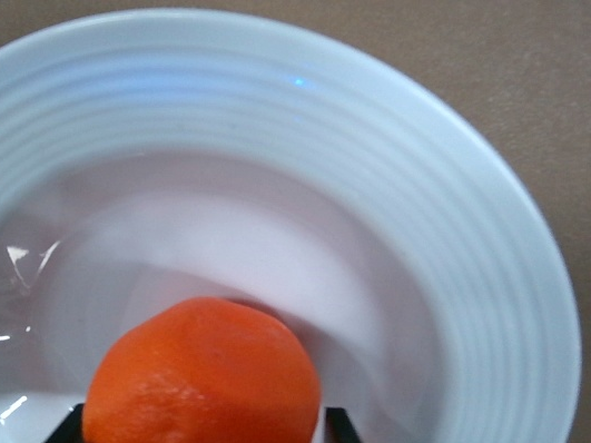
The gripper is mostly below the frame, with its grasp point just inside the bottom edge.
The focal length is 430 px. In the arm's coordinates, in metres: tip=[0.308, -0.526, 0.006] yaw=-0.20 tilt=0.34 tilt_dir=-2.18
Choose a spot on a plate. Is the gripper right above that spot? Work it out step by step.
Plate: pixel (127, 164)
Spot straight below the gripper: (213, 425)
Error right in the picture: about -0.024 m
Error up in the picture: about 0.100 m
Picture right, in the arm's axes = (cos(yaw), sin(yaw)) = (cos(-0.20), sin(-0.20)) = (0.980, -0.199)
Picture up, in the arm's axes = (-sin(yaw), cos(yaw)) = (0.199, 0.980)
Move = error right * picture right + error up * picture up = -0.024 * (0.980, -0.199) + 0.100 * (0.199, 0.980) = (-0.004, 0.103) m
Target = tip + move = (0.308, -0.526) + (-0.004, 0.103) = (0.304, -0.423) m
Length of the move = sqrt((-0.004)^2 + 0.103^2) = 0.103 m
Lined up (within 0.02 m)? 0.103 >= 0.02, so no
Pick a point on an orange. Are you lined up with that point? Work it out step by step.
Orange: pixel (202, 405)
Spot straight below the gripper: (213, 425)
Error right in the picture: about 0.008 m, after correcting for the viewing angle (in raw pixels, the point is left of the landing spot)
Error up in the picture: about 0.048 m
Picture right, in the arm's axes = (cos(yaw), sin(yaw)) = (cos(-0.20), sin(-0.20)) = (0.980, -0.199)
Picture up, in the arm's axes = (-sin(yaw), cos(yaw)) = (0.199, 0.980)
Move = error right * picture right + error up * picture up = 0.008 * (0.980, -0.199) + 0.048 * (0.199, 0.980) = (0.017, 0.045) m
Target = tip + move = (0.308, -0.526) + (0.017, 0.045) = (0.325, -0.481) m
Length of the move = sqrt(0.017^2 + 0.045^2) = 0.048 m
Lined up (within 0.02 m)? 0.048 >= 0.02, so no
